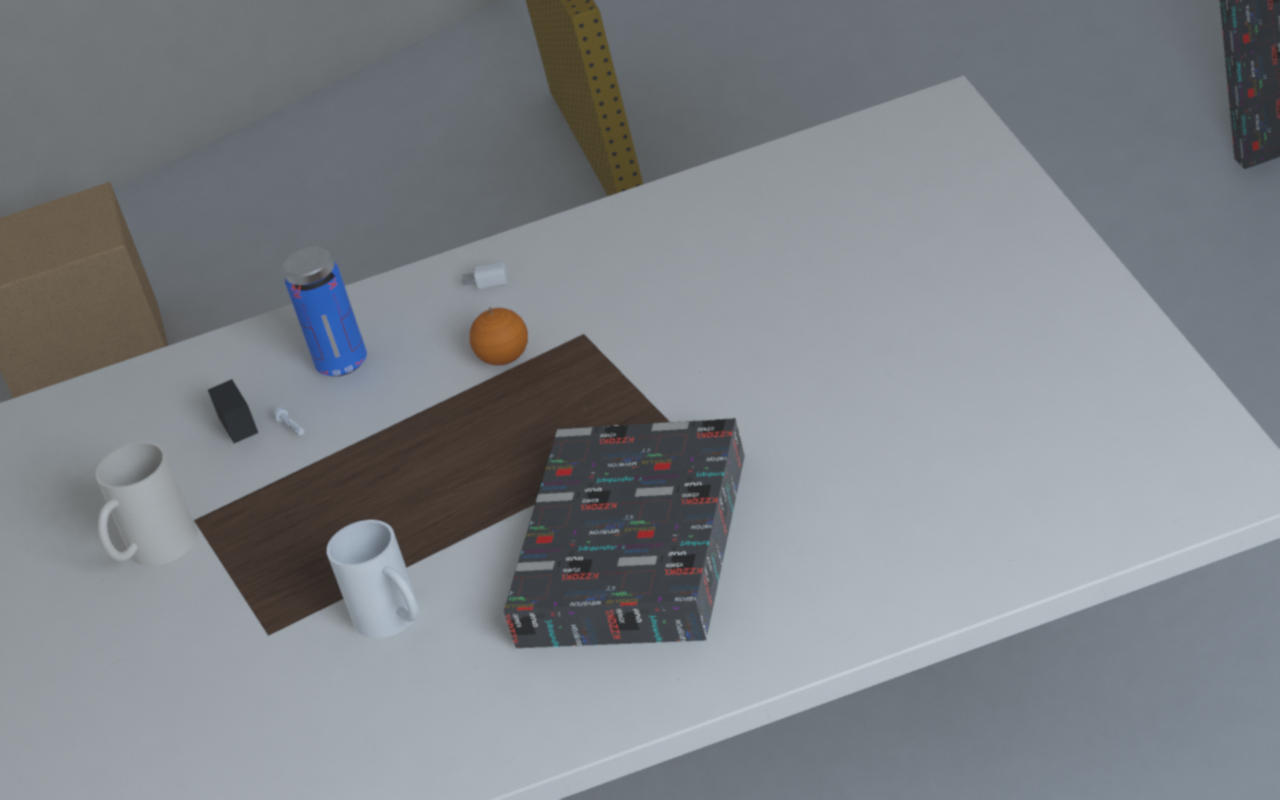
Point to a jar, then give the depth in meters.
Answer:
(324, 311), 3.034 meters

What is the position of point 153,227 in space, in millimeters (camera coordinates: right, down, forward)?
(-945, -335, 5180)

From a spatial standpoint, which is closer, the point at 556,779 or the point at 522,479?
the point at 556,779

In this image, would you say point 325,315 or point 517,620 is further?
point 325,315

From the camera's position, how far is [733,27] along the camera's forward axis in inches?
209.40

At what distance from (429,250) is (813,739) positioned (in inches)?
61.11

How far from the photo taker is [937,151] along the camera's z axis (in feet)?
10.510

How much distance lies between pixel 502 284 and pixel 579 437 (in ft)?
1.334

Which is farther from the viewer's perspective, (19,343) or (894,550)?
(19,343)

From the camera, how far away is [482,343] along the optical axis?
300.7 centimetres

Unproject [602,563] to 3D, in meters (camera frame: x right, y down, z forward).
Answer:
(-0.037, 0.162, 2.644)

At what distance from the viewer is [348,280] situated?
4880 millimetres

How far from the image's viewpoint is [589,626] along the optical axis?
2614mm

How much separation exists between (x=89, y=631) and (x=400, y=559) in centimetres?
37.5

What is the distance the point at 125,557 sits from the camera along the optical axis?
2.857 m

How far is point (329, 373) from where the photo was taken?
3087 millimetres

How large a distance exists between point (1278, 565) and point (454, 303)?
1.324 m

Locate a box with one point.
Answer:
(233, 411)

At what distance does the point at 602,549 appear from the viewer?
2661mm
